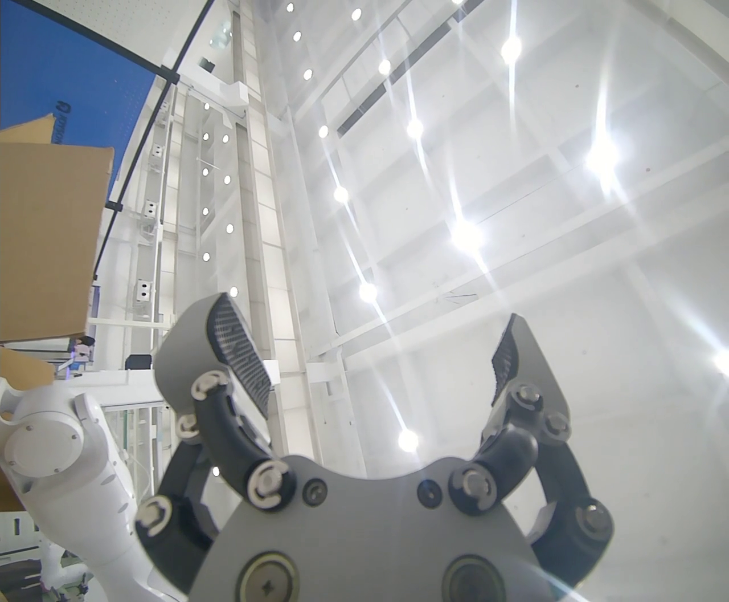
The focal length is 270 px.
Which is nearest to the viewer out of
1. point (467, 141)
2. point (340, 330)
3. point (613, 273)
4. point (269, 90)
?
point (613, 273)

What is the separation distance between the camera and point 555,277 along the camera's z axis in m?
3.528

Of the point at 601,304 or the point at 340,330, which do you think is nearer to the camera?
the point at 601,304

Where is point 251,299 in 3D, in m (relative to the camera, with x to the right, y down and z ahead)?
(-2.533, -0.038, 5.653)

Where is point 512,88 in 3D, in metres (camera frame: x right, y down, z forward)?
(2.005, -3.056, 3.735)

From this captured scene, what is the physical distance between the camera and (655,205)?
2.978m

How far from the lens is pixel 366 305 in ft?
16.172

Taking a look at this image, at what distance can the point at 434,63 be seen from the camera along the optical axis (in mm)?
4389

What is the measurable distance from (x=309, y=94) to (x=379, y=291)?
4.935 metres

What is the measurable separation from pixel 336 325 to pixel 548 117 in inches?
181.90

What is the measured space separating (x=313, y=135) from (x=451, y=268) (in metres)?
4.400

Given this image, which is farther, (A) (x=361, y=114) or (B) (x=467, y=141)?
(A) (x=361, y=114)

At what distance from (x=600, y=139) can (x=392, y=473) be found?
18.642ft

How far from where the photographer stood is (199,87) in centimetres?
577.6

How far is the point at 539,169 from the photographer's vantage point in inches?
141.48

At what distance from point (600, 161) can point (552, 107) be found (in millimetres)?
986

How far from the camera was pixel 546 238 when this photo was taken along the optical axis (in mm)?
3557

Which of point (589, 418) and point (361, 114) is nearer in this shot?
point (589, 418)

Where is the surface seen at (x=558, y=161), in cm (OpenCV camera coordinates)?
(245.0, -183.8, 346.9)

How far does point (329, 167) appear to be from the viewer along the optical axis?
5.608 metres

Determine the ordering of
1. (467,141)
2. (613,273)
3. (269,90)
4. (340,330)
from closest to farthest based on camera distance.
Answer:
(613,273), (467,141), (340,330), (269,90)

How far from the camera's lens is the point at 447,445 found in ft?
13.113

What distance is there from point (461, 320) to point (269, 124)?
6.583m
